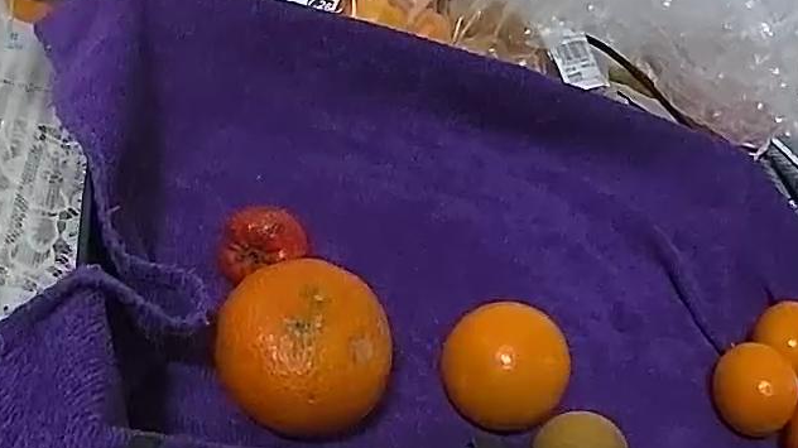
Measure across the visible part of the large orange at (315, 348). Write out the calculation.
Actual span ≈ 4.0 cm
Opposite edges: (214, 348), (393, 348)
Span in pixels = 393 − 214 = 179 px
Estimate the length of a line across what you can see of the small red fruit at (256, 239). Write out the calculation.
Actual span ≈ 2.3 cm
Opposite edges: (220, 252), (301, 223)
Span in pixels = √((301 − 220)² + (252 − 223)²) = 86 px
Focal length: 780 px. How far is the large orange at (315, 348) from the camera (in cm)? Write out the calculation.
Distance = focal length × actual span / span in pixels = 780 × 4.0 / 179 = 17.4 cm
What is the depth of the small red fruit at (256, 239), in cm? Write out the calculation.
Distance = focal length × actual span / span in pixels = 780 × 2.3 / 86 = 20.9 cm
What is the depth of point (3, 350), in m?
0.134
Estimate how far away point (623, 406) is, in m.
0.229
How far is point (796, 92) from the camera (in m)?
0.495
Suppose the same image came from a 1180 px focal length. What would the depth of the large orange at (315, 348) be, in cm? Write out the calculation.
Distance = focal length × actual span / span in pixels = 1180 × 4.0 / 179 = 26.4 cm
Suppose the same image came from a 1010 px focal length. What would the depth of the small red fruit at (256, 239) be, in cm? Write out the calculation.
Distance = focal length × actual span / span in pixels = 1010 × 2.3 / 86 = 27.0 cm
